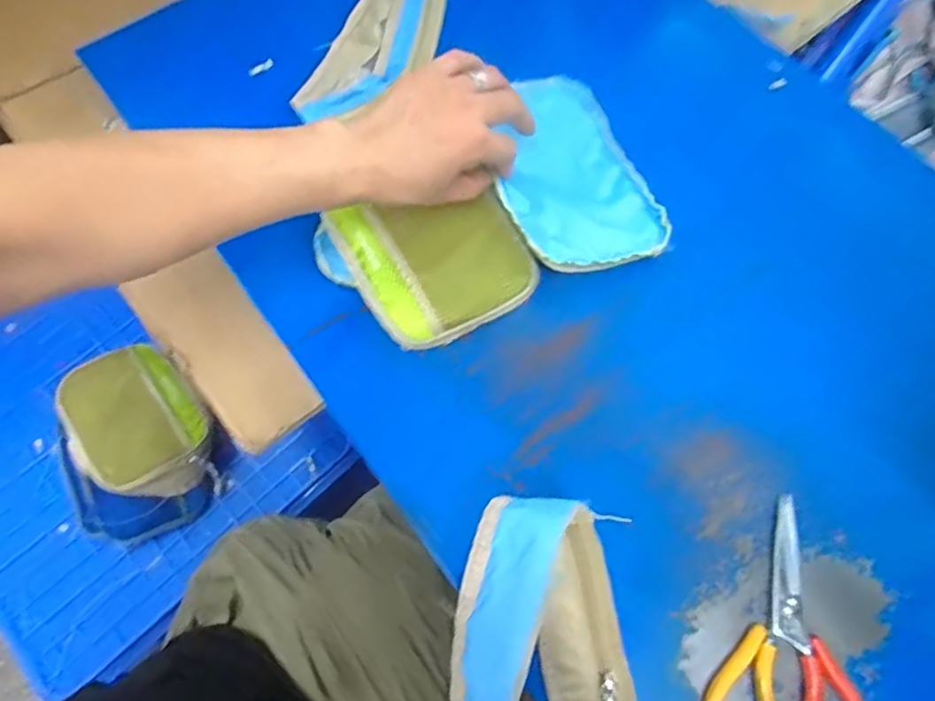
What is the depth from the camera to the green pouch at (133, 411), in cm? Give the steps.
Edges: (57, 416), (212, 417)
Physical size parallel to the image plane ≈ 19.4 cm
Size in the image = sqrt((212 - 57)^2 + (417 - 416)^2) = 155 px
Focal length ≈ 600 px
Depth = focal length * physical size / size in the image = 600 * 19.4 / 155 = 75.1 cm
